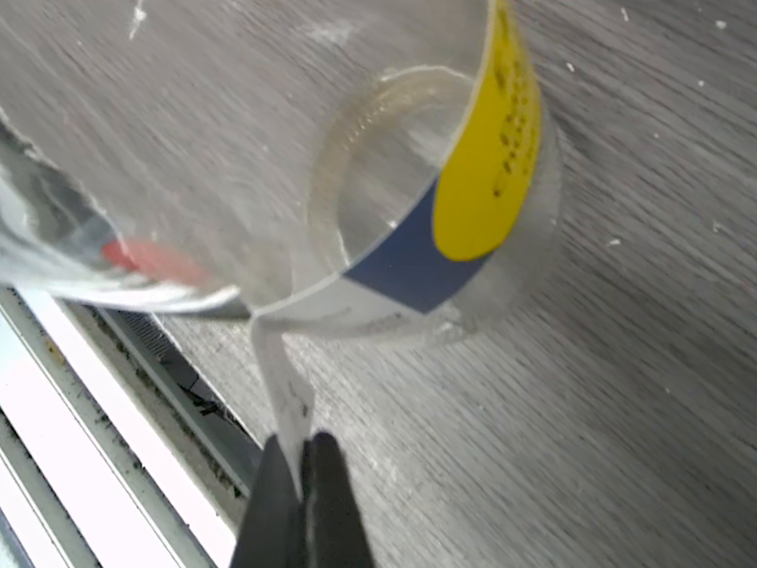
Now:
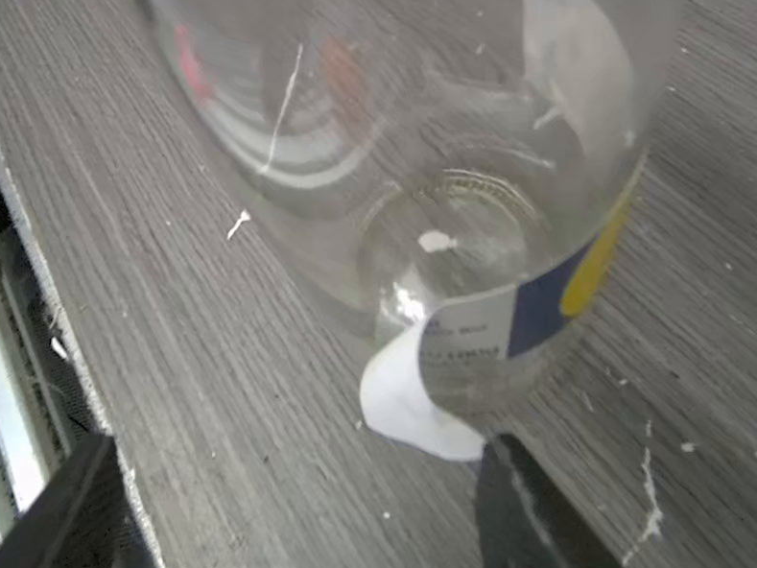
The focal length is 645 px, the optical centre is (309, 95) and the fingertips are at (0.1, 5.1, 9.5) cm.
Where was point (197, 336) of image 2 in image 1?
[124, 119]
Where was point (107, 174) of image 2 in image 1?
[19, 17]
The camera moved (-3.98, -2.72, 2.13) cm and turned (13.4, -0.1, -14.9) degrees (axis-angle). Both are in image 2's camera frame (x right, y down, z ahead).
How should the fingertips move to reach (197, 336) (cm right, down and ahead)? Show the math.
Same point in image 1: (124, 119)
Lens distortion: small, but non-square pixels can throw off triangulation
Depth: about 21.0 cm
Right of the camera: about -3.6 cm
Down from the camera: about 7.3 cm
From the fingertips = (right, down, depth) - fingertips = (-3.6, 7.3, 21.0) - (0.1, 5.1, 9.5) = (-3.7, 2.2, 11.5) cm
If I closed now, would that point be between the fingertips? no
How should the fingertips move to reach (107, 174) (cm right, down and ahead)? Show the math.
Same point in image 1: (19, 17)
Lens distortion: small, but non-square pixels can throw off triangulation
Depth: about 25.7 cm
Right of the camera: about -8.0 cm
Down from the camera: about 2.9 cm
From the fingertips = (right, down, depth) - fingertips = (-8.0, 2.9, 25.7) - (0.1, 5.1, 9.5) = (-8.1, -2.2, 16.2) cm
If I closed now, would that point be between the fingertips? no
